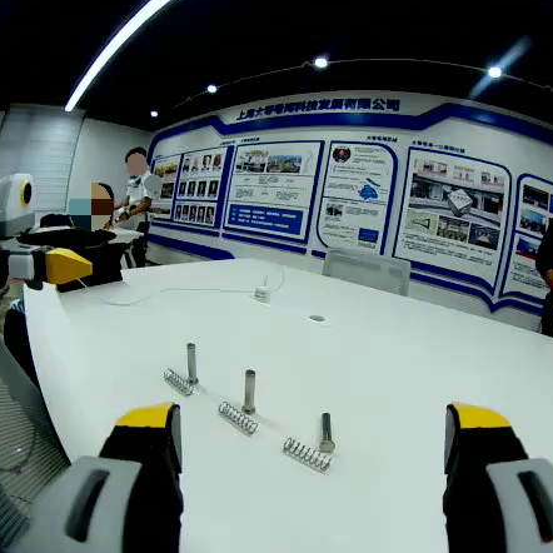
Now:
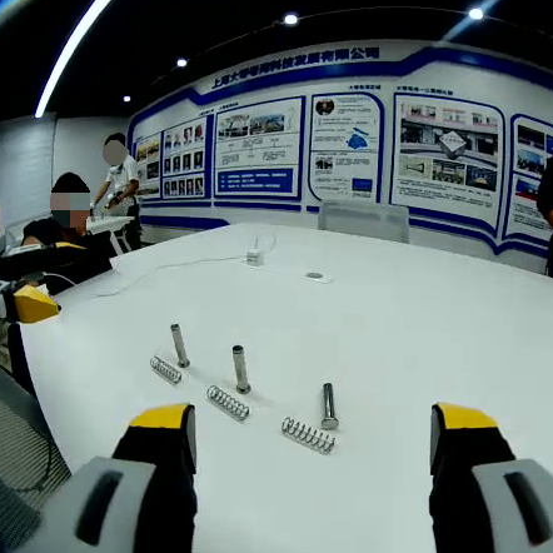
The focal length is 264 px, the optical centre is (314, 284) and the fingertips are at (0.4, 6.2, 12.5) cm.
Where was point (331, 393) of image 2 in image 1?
[329, 422]
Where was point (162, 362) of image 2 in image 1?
[175, 374]
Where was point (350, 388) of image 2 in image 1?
[347, 419]
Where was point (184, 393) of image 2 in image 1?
[195, 405]
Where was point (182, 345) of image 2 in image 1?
[194, 363]
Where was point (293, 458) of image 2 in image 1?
[292, 476]
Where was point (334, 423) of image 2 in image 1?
[331, 446]
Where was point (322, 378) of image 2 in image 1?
[321, 407]
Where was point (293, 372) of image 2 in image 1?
[295, 400]
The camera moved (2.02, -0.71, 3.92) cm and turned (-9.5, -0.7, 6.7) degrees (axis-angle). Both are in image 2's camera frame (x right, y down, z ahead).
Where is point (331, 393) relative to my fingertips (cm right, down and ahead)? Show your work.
Match in image 1: (329, 422)
Lens distortion: too large to triangulate
Depth by eye ≈ 25.8 cm
Right of the camera ≈ 1.8 cm
Down from the camera ≈ 11.3 cm
From the fingertips = (right, down, depth) − fingertips = (1.8, 11.3, 25.8) − (0.4, 6.2, 12.5) = (1.4, 5.1, 13.3) cm
Between the fingers? no
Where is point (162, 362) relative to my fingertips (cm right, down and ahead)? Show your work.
Match in image 1: (175, 374)
Lens distortion: too large to triangulate
Depth by eye ≈ 28.1 cm
Right of the camera ≈ -19.1 cm
Down from the camera ≈ 9.7 cm
From the fingertips = (right, down, depth) − fingertips = (-19.1, 9.7, 28.1) − (0.4, 6.2, 12.5) = (-19.5, 3.5, 15.6) cm
Between the fingers? no
